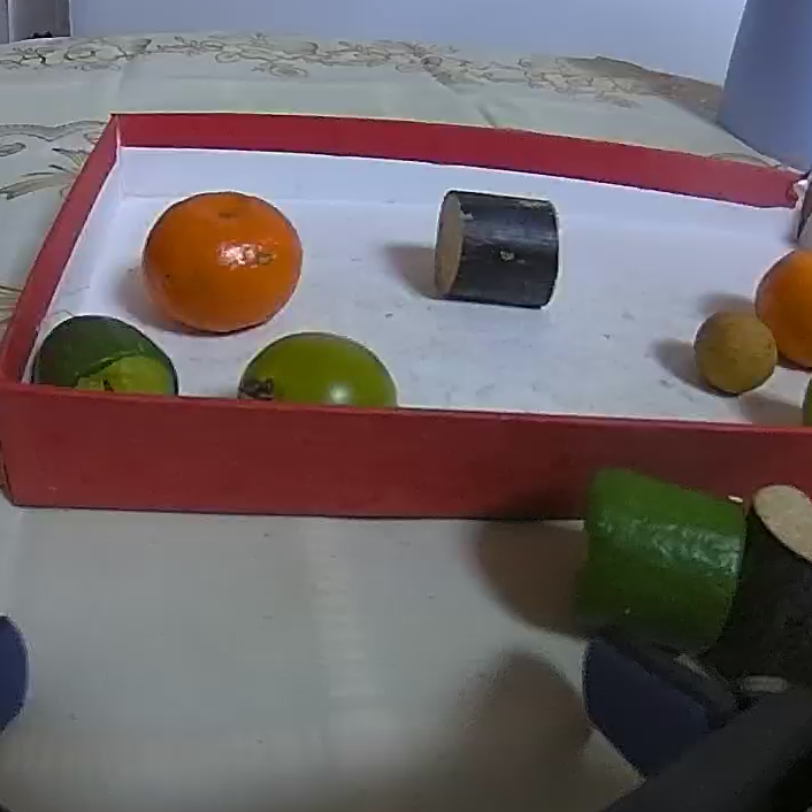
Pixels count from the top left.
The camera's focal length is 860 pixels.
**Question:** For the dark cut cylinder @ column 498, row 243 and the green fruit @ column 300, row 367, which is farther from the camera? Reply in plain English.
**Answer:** Looks like the dark cut cylinder.

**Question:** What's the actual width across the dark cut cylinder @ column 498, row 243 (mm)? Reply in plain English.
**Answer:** The dark cut cylinder @ column 498, row 243: about 39 millimetres.

